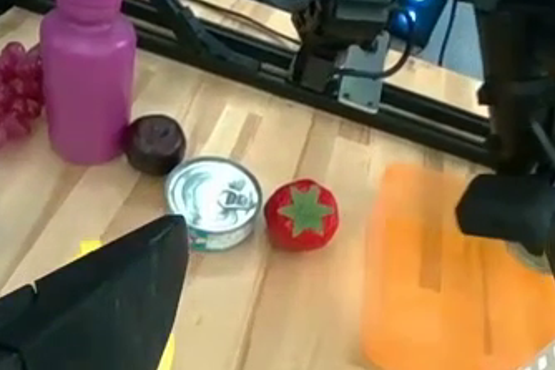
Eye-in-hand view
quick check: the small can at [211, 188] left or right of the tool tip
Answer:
left
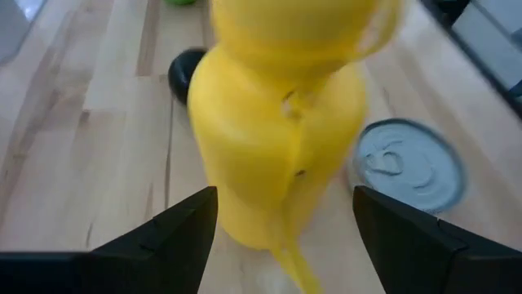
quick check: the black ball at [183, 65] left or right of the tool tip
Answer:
left
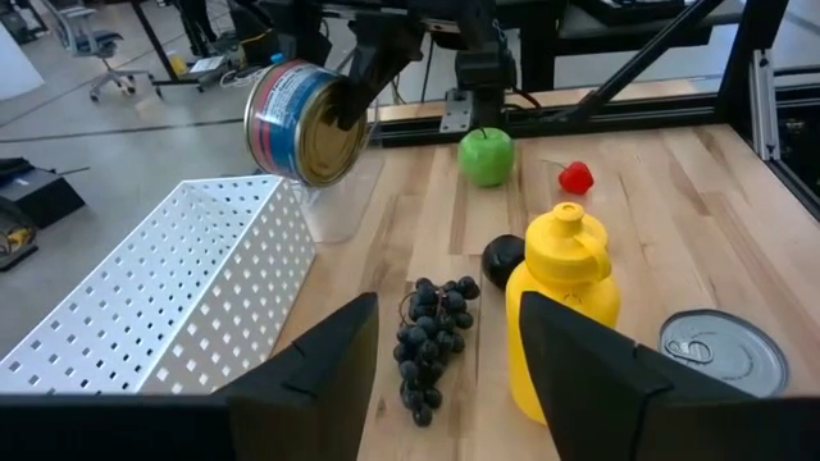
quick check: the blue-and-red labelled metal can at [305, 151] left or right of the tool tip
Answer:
left
